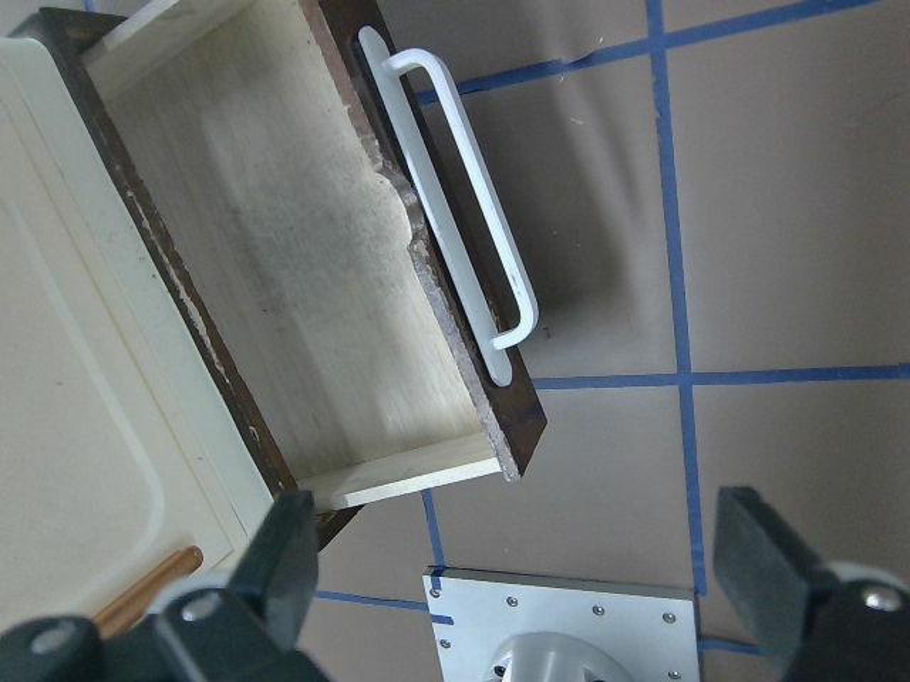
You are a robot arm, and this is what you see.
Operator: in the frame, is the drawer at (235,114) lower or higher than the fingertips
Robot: higher
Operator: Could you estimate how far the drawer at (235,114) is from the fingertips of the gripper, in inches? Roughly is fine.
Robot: approx. 14 in
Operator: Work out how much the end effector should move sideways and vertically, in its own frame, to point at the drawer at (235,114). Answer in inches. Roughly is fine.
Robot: left: 6 in / up: 5 in
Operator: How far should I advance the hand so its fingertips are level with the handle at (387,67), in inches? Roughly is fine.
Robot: approx. 8 in
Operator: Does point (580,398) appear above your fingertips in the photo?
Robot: yes
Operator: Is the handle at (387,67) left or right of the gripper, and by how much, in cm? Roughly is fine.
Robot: left: 6 cm
